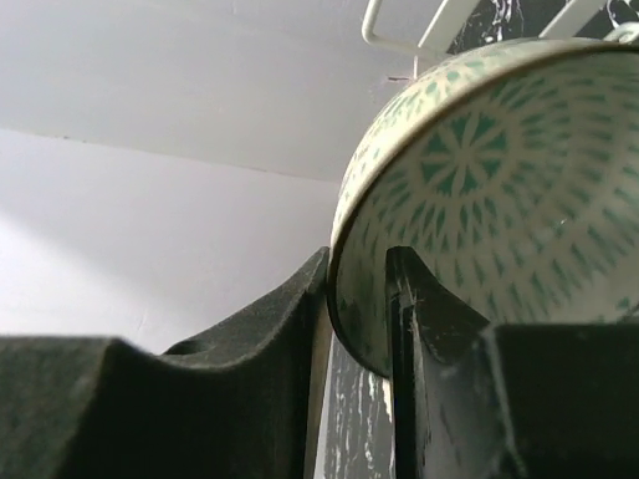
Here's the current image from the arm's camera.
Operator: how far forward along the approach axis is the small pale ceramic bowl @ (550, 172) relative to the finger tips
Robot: 39 millimetres
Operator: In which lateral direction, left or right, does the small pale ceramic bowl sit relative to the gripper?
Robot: Right
